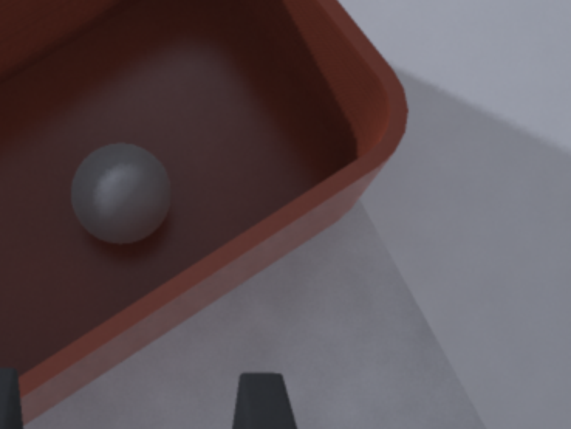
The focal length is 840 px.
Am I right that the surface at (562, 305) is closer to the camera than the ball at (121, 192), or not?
No

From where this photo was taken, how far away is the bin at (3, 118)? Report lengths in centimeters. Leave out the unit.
35.1

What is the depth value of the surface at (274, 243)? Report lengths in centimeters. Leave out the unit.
30.0

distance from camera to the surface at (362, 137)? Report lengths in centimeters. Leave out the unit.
33.4

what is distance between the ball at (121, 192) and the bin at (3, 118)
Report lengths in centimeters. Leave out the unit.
8.1

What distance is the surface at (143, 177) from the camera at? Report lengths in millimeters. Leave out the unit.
314

